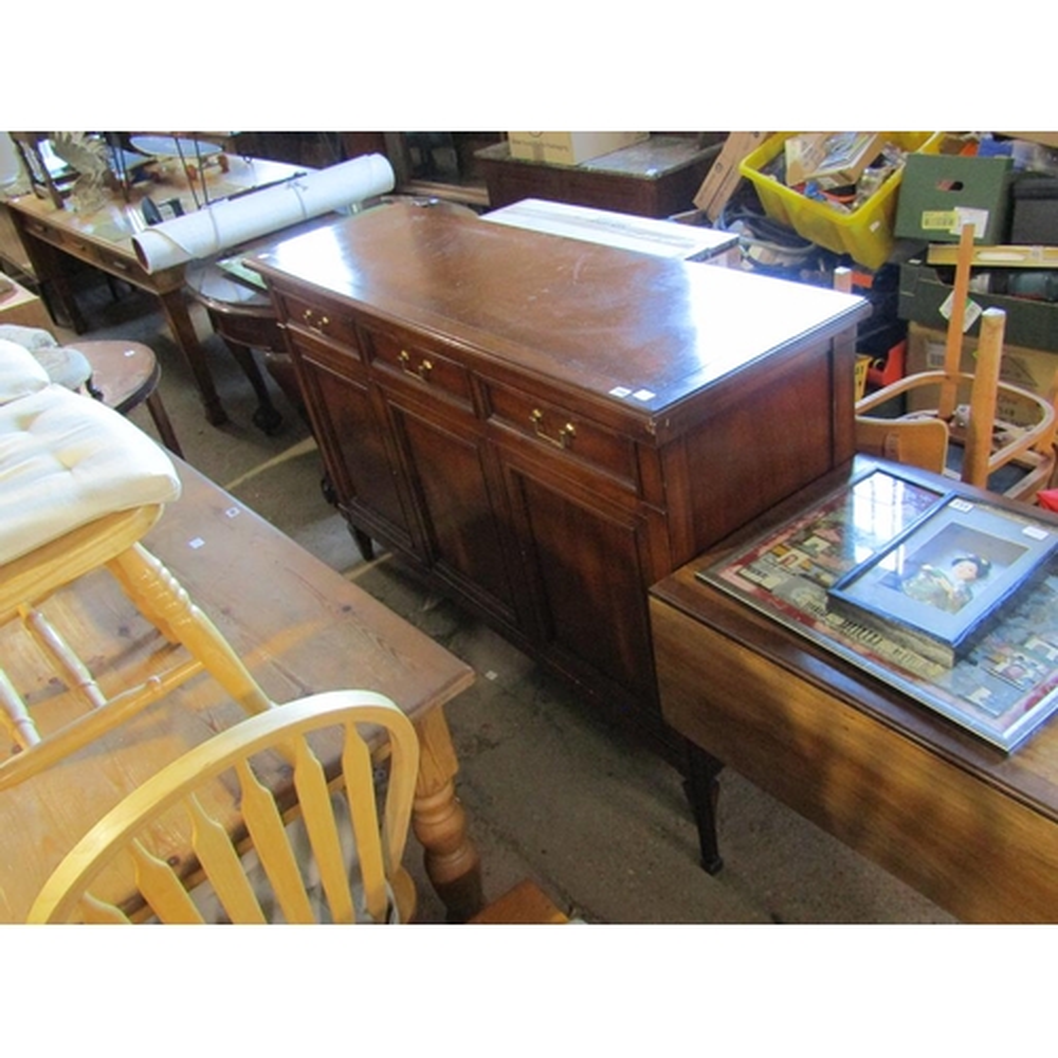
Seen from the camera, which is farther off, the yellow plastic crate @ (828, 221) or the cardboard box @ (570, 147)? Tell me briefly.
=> Probably the cardboard box.
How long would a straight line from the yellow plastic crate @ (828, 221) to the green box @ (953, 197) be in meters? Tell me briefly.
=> Just about 0.33 m.
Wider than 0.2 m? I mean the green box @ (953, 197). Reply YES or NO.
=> YES.
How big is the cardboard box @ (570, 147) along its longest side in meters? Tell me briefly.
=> I'd guess 0.45 m.
